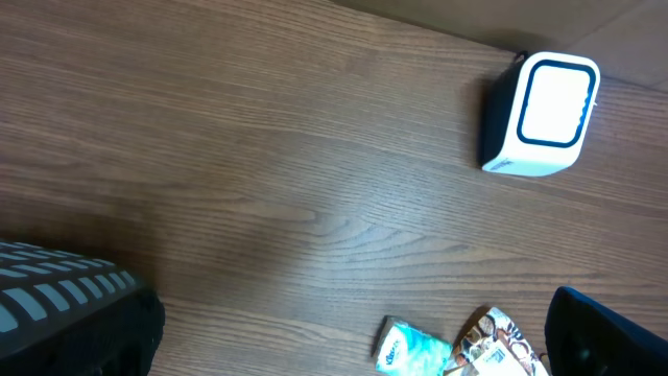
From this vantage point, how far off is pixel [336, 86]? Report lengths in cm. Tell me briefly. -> About 40.6 cm.
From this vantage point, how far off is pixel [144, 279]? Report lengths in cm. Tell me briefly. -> About 36.2 cm.
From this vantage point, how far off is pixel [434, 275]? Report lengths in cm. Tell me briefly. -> About 39.8 cm.
